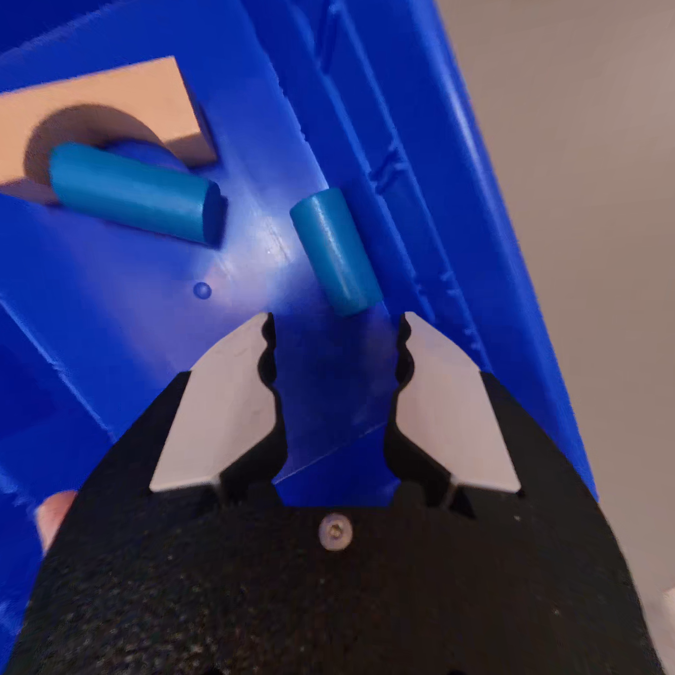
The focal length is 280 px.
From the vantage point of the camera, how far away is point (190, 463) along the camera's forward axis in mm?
64

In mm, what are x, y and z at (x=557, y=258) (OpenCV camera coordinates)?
(149, -53, 192)

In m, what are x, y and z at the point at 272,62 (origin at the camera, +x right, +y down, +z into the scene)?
(-0.033, -0.139, 0.143)

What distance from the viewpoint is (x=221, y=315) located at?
0.167 meters

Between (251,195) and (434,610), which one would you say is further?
(251,195)

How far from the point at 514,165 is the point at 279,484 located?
255 millimetres

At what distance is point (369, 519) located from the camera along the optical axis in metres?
0.051

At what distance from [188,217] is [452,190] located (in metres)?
0.112

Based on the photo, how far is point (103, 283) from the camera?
15.5 cm

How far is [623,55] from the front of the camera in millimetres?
172

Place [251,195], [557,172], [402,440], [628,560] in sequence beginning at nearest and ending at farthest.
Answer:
[402,440], [251,195], [557,172], [628,560]

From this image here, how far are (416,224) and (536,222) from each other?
132 mm

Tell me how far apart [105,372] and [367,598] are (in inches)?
7.27

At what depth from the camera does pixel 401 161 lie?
94 mm

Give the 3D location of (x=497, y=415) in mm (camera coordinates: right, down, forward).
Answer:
(42, 21, 75)

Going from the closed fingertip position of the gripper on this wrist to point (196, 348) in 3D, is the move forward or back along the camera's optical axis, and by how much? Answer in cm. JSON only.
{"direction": "forward", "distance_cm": 2.5}

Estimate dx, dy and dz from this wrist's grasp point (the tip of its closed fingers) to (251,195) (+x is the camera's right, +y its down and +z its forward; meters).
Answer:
(-0.047, -0.068, 0.014)

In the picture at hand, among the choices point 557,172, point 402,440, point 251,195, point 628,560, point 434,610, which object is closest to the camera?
point 434,610

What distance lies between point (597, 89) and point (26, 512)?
0.372 m

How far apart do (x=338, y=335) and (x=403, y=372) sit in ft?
0.262

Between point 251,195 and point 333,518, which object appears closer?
point 333,518

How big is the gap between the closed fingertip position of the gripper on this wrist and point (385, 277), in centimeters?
3.7

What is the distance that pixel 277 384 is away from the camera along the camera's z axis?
0.180m

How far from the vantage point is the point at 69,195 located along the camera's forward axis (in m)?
0.122

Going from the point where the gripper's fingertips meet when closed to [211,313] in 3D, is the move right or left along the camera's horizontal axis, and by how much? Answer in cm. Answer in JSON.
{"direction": "left", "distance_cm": 7.3}

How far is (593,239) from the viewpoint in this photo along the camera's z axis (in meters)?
0.193

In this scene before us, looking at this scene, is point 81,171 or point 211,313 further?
point 211,313
